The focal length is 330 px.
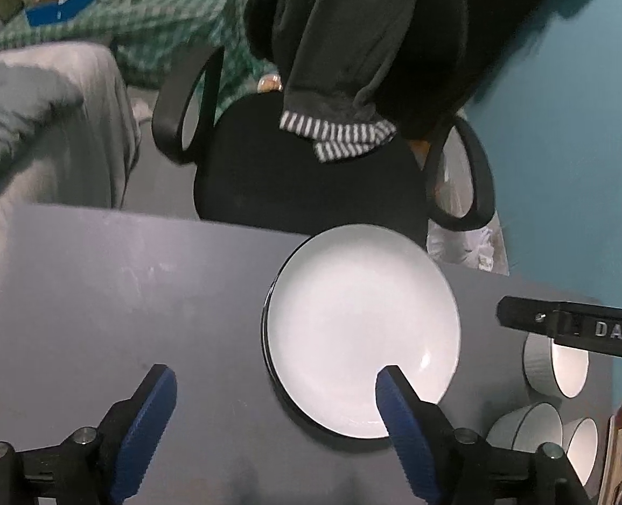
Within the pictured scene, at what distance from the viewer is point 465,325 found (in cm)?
32.8

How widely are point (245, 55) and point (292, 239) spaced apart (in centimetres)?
122.7

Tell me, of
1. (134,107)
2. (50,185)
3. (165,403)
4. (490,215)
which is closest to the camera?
(165,403)

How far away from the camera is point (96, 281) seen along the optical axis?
0.24 meters

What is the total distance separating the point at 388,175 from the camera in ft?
2.19

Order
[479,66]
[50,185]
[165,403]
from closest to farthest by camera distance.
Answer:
[165,403]
[50,185]
[479,66]

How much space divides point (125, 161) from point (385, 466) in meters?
1.10

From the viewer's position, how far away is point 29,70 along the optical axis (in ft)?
1.61

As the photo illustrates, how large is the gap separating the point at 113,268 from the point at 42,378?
0.12m

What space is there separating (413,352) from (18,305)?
14.44 inches

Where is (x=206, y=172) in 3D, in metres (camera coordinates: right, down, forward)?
(-0.182, -0.144, 0.556)

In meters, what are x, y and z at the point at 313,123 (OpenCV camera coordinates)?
(0.009, -0.267, 0.647)

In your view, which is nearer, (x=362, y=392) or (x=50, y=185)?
(x=362, y=392)

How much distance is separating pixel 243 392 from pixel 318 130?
1.790 ft

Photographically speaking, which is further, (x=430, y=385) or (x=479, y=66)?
(x=479, y=66)

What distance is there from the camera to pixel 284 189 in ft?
1.92

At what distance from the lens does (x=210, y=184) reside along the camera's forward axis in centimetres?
54.9

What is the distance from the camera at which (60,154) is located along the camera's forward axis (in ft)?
1.89

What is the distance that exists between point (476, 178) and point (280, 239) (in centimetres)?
40.0

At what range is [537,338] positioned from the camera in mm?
319

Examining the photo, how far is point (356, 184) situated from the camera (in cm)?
63.5

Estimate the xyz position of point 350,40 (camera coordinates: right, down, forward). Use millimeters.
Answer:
(91, -428, 565)

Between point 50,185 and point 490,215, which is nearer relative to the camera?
point 490,215
